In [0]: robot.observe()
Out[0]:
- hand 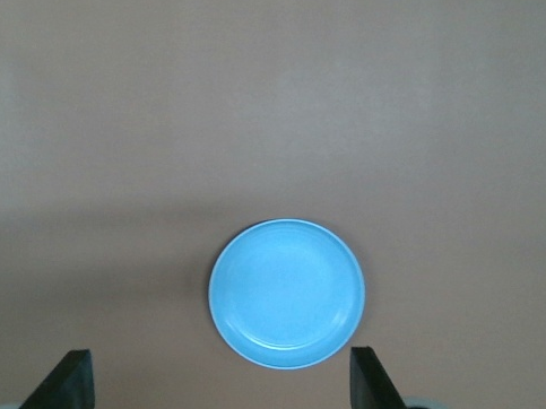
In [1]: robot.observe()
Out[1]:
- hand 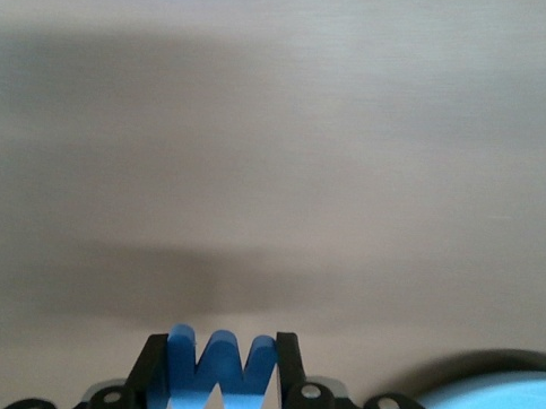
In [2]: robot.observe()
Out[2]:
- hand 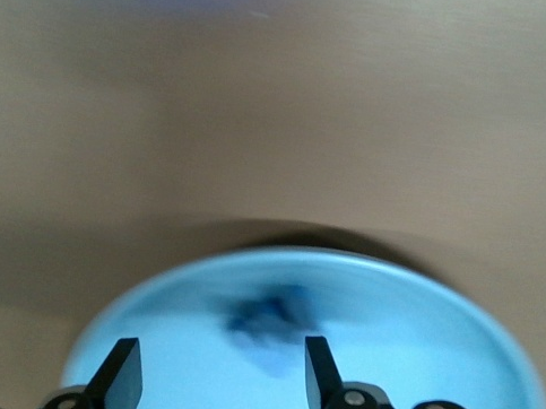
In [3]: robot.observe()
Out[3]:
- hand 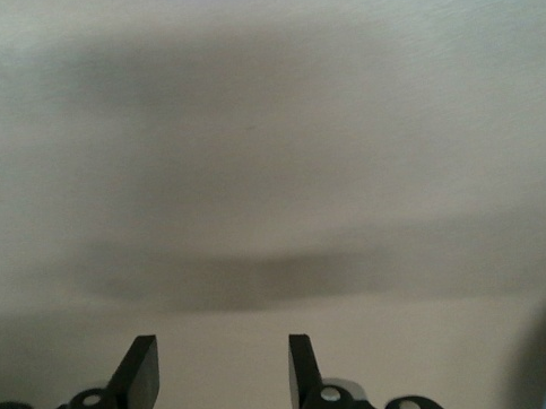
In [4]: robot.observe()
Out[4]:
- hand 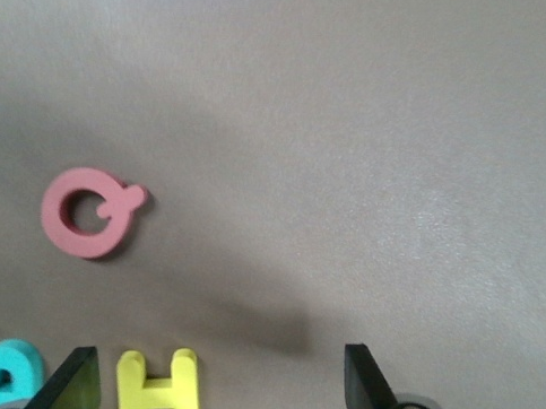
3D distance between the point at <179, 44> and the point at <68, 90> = 1.8 inches.
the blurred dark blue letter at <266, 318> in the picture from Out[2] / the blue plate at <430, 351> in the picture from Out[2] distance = 2.7 inches.
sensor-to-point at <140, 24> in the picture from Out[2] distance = 5.5 inches.
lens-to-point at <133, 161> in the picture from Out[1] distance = 7.2 inches.
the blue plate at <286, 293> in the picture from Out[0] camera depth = 22.6 inches.
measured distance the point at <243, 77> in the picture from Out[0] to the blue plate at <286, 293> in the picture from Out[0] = 11.1 inches.
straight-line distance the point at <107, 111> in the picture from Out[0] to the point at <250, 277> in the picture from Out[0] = 11.1 inches.
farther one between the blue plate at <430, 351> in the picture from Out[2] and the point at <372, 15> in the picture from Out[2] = The blue plate at <430, 351> in the picture from Out[2].
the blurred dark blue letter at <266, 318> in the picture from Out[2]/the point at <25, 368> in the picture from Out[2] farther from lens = The point at <25, 368> in the picture from Out[2].
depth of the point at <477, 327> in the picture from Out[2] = 6.4 inches.
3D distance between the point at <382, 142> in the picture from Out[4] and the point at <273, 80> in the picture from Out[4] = 1.9 inches.
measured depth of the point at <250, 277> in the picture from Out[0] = 22.4 inches.
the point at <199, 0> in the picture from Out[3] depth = 6.5 inches.
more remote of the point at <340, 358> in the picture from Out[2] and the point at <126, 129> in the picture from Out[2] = The point at <340, 358> in the picture from Out[2].
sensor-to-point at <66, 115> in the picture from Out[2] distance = 6.0 inches.
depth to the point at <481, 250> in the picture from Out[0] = 23.1 inches.
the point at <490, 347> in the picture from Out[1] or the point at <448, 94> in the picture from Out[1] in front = The point at <448, 94> in the picture from Out[1].
